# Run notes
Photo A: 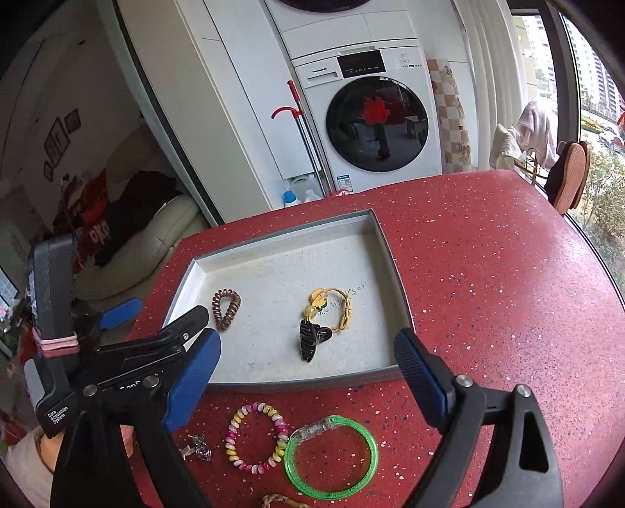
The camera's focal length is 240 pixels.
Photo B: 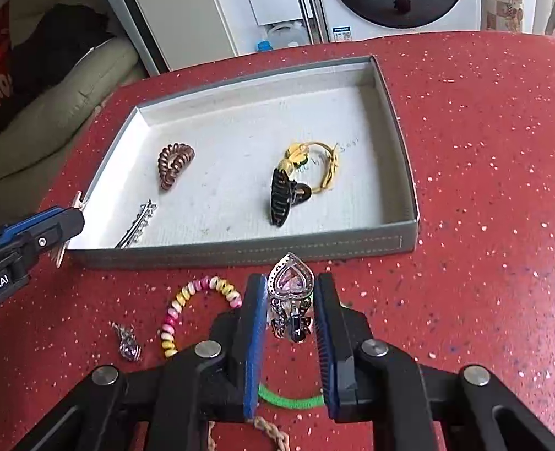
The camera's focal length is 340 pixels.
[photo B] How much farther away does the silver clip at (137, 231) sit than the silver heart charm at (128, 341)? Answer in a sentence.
With the silver heart charm at (128, 341) set to zero depth, the silver clip at (137, 231) sits at 63 mm.

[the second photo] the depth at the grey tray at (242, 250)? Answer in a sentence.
Seen from the camera, the grey tray at (242, 250) lies at a depth of 228 mm.

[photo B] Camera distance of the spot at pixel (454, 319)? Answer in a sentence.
The distance from the camera to the spot at pixel (454, 319) is 185 mm.

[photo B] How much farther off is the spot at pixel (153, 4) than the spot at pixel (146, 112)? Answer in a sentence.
The depth of the spot at pixel (153, 4) exceeds that of the spot at pixel (146, 112) by 451 mm.

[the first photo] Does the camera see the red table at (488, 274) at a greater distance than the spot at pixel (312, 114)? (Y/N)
N.

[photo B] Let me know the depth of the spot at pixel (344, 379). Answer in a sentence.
The spot at pixel (344, 379) sits 70 mm from the camera.

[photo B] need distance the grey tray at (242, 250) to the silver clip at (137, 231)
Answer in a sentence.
The real-world distance between the grey tray at (242, 250) and the silver clip at (137, 231) is approximately 123 mm.

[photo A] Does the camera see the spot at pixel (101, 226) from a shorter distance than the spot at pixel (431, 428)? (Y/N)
N.

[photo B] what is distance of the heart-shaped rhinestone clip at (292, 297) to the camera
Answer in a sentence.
The heart-shaped rhinestone clip at (292, 297) is at a depth of 123 mm.

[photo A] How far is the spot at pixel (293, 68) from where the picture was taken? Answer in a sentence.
The spot at pixel (293, 68) appears at a camera distance of 808 mm.

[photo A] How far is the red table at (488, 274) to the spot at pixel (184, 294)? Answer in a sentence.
The vector from the red table at (488, 274) to the spot at pixel (184, 294) has a length of 409 mm.

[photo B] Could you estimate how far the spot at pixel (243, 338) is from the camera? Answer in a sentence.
From the lens, the spot at pixel (243, 338) is about 82 mm away.

